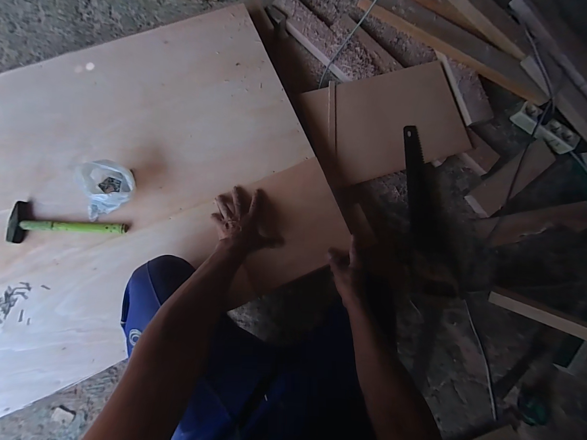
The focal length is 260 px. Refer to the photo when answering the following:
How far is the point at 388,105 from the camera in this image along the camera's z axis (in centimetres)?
71.1

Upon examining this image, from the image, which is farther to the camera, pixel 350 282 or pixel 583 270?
pixel 583 270

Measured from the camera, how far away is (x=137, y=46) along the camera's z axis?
0.659m

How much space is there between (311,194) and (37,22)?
94.9cm

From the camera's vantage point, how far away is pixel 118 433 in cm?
21.4

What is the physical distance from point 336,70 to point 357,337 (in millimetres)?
718

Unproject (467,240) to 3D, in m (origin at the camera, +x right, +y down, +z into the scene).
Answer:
(0.504, 0.058, 0.741)

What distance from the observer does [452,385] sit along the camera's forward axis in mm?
694

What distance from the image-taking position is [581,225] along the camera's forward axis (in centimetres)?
75.4

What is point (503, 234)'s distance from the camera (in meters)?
0.728

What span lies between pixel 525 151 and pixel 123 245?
3.648 feet

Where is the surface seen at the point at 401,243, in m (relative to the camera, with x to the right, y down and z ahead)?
(0.303, 0.065, 0.720)

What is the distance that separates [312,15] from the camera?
30.27 inches

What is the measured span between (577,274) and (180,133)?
1170 mm

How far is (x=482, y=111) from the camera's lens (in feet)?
2.449

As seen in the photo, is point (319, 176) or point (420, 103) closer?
point (319, 176)

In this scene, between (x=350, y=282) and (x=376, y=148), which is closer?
(x=350, y=282)

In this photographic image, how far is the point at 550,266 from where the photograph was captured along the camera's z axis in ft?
2.460

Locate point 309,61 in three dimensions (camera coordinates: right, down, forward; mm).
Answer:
(50, -490, 791)

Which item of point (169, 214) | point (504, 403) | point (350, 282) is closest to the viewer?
point (350, 282)

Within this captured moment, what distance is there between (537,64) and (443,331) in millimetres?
791

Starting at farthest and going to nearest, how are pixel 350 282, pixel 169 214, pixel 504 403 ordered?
pixel 504 403
pixel 169 214
pixel 350 282

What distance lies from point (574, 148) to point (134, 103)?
126.1 centimetres
